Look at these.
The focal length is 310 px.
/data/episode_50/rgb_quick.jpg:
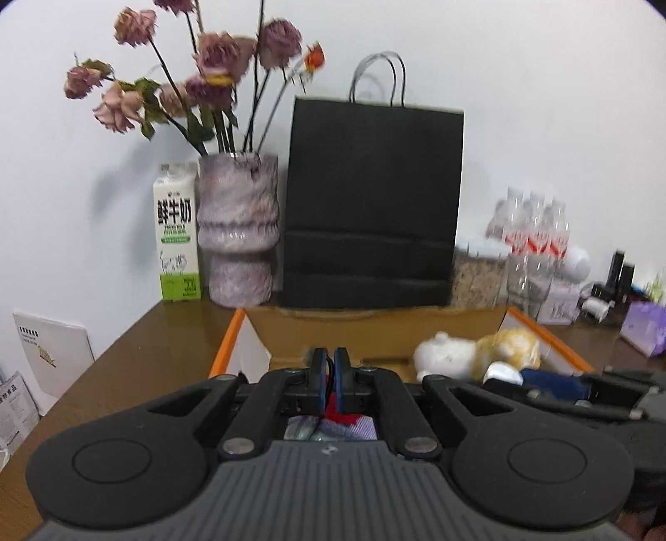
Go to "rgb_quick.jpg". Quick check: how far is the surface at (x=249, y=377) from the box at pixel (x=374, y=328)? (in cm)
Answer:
15.3 centimeters
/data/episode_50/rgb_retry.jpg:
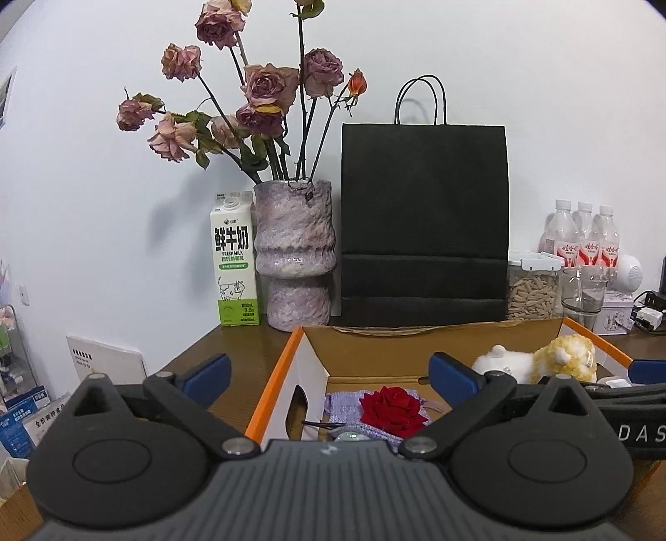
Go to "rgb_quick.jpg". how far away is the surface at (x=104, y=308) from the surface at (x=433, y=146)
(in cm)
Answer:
79.8 centimeters
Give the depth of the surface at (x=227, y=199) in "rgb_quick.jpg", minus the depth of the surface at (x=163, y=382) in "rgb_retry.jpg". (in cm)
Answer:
33.5 centimeters
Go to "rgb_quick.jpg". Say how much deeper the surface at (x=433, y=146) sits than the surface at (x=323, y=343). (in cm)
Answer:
5.7 centimeters
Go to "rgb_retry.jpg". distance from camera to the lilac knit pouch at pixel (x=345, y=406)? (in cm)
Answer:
28.2 centimeters
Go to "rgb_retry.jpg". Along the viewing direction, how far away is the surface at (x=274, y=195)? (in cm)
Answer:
45.2 centimeters
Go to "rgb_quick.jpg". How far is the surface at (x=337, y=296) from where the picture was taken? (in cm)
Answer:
47.8 centimeters
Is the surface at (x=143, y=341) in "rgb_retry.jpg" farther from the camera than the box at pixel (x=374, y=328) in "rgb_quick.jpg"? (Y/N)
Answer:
Y
